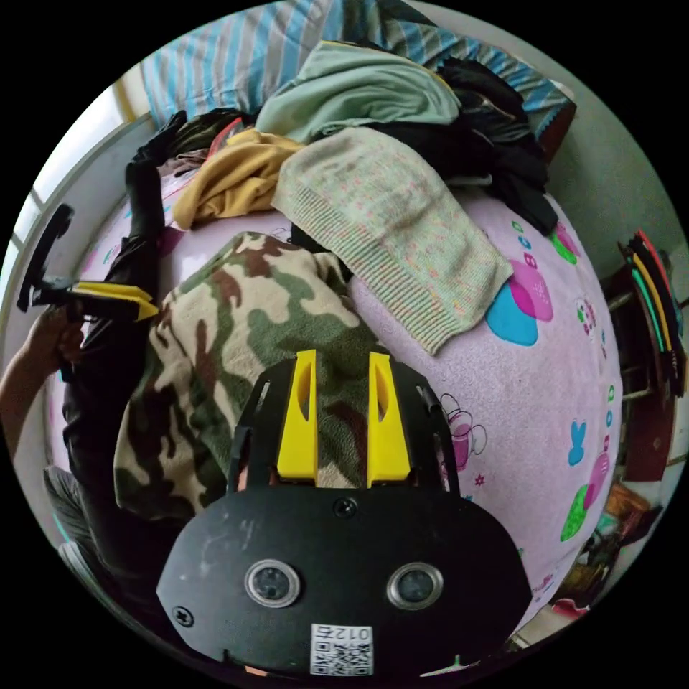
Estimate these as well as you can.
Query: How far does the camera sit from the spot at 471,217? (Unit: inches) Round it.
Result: I'd estimate 17 in.
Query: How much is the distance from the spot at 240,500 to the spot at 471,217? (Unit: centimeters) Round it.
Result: ~69 cm
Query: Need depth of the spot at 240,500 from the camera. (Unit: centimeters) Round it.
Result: Roughly 4 cm.
